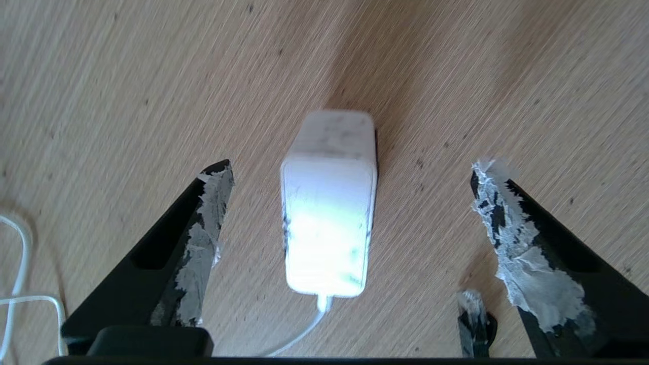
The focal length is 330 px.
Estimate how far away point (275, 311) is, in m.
0.18
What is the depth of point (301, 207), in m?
0.10
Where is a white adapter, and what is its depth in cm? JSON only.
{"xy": [328, 202], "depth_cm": 9.9}
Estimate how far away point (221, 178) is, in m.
0.11
